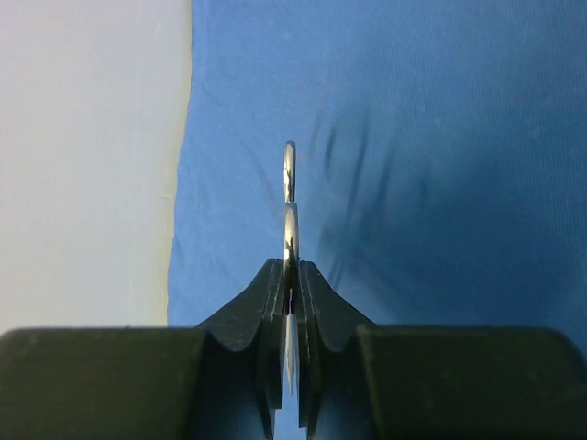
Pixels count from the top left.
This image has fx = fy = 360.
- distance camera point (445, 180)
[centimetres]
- 11.9 cm.
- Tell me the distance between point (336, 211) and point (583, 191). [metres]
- 0.086 m.
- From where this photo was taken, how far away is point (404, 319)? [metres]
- 0.136 m.
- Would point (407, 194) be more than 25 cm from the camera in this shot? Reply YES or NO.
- NO.
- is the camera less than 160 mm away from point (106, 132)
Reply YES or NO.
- NO.
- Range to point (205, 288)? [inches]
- 10.1 in.
